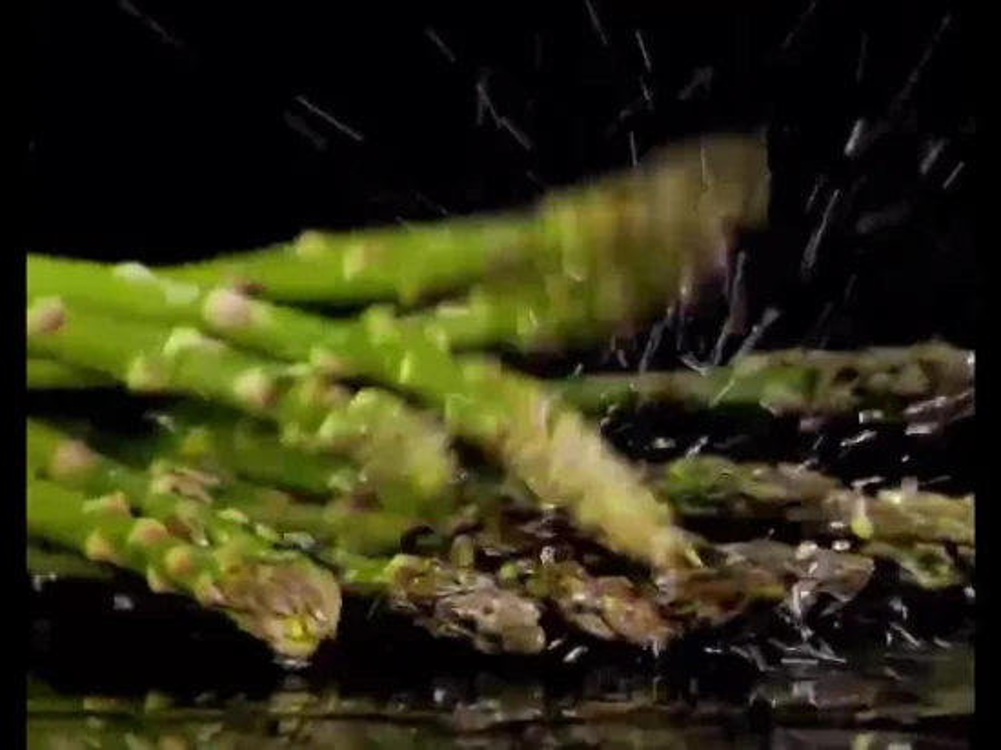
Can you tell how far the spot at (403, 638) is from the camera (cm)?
27.4 cm.
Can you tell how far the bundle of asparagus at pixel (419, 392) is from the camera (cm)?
27.3 cm.
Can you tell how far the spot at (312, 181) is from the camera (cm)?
27.4 cm.
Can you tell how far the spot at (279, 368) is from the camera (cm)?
27.3 cm.
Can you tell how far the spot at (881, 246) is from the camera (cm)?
27.6 cm.
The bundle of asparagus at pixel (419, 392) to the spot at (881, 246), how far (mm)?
63 mm.
